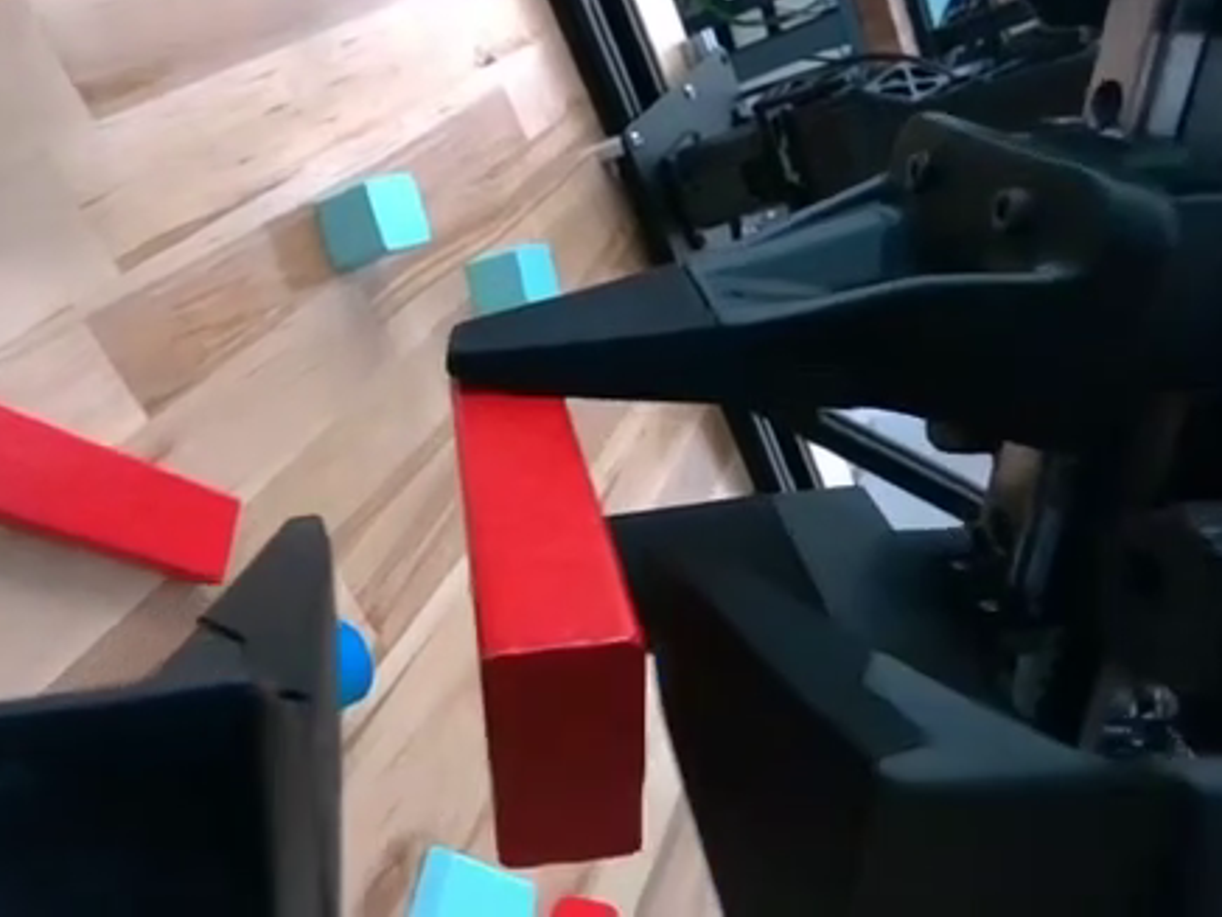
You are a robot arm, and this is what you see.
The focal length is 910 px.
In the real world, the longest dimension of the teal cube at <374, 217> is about 4.3 cm.
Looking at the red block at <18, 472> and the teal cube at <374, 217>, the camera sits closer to the red block.
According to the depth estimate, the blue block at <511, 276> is 42.5 cm from the camera.
